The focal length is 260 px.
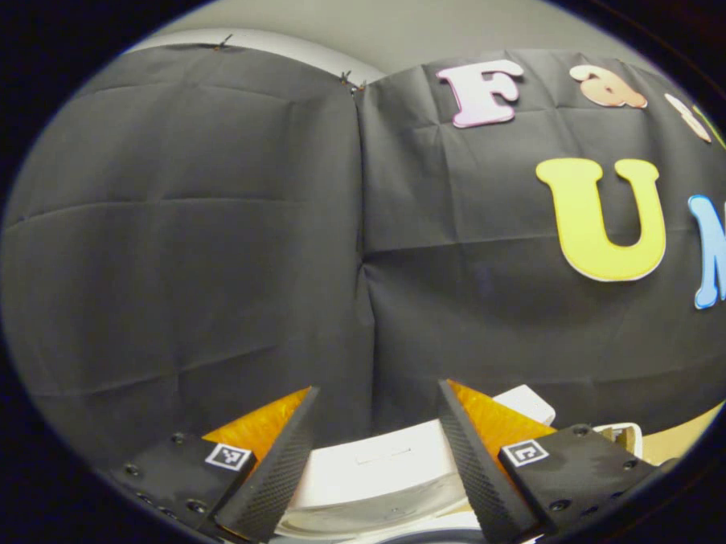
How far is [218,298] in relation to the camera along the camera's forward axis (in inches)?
19.58

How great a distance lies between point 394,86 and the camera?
29.47 inches

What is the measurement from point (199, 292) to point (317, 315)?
1.008ft

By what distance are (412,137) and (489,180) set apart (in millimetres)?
314

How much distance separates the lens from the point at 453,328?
0.604 m

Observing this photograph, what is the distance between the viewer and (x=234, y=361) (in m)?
0.500

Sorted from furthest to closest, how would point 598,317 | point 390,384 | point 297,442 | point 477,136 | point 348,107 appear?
1. point 348,107
2. point 390,384
3. point 477,136
4. point 598,317
5. point 297,442

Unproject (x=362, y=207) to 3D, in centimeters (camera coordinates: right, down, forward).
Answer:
(-0.4, -23.4, 79.8)

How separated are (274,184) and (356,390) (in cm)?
70.6

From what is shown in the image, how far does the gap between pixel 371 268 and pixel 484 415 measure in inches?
26.41

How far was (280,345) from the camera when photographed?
58.4cm

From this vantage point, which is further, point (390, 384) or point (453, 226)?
point (390, 384)

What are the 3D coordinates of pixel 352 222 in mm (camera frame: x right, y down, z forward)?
(-33, -174, 774)

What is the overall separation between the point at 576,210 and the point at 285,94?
3.027ft

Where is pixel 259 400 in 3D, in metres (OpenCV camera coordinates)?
(-0.260, 0.353, 0.520)

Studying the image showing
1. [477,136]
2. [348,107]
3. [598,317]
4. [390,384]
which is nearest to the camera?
[598,317]

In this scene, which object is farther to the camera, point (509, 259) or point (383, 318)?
point (383, 318)

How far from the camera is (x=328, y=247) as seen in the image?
704 mm

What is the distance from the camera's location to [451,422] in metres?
0.106

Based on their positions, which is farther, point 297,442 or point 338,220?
point 338,220

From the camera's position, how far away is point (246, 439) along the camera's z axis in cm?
8.2

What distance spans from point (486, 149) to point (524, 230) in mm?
271

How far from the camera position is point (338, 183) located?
74.9 cm
